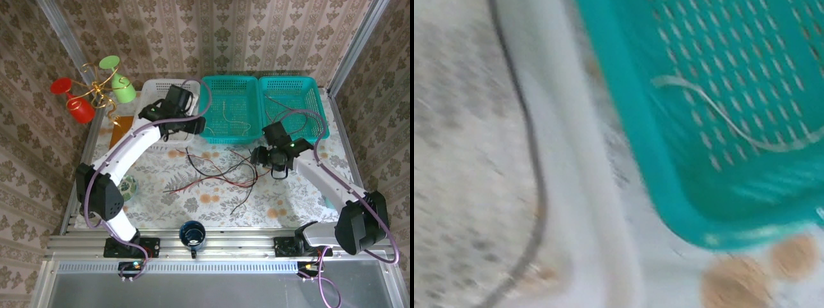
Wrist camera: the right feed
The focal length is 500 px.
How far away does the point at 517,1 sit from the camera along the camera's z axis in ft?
1.047

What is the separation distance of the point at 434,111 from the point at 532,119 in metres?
0.061

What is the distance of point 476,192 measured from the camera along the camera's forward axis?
311mm

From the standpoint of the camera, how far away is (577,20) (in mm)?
240

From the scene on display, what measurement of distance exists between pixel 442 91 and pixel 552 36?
132mm

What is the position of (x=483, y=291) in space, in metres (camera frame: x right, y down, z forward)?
(-0.077, 0.080, 0.299)

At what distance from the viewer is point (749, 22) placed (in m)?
0.327

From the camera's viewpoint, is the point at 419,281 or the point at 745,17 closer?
the point at 419,281

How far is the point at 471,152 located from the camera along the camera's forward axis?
317mm

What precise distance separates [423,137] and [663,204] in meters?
0.184

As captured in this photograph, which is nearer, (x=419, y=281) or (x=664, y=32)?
(x=419, y=281)

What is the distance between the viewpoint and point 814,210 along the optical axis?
0.644ft

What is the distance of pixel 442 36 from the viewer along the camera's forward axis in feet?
1.096

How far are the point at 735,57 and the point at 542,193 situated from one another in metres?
0.151

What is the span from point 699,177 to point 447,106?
0.162 metres

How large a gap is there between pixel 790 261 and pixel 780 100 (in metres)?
0.103

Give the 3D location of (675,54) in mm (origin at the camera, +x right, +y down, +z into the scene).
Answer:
(37, -65, 325)

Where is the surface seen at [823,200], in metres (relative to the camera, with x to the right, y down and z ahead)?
(0.085, 0.019, 0.197)

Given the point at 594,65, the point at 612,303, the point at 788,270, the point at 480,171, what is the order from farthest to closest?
the point at 480,171 > the point at 788,270 > the point at 594,65 > the point at 612,303

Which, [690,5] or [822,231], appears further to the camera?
[690,5]

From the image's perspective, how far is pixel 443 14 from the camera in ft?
1.107

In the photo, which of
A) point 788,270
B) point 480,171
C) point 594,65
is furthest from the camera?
point 480,171

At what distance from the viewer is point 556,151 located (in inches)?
12.13
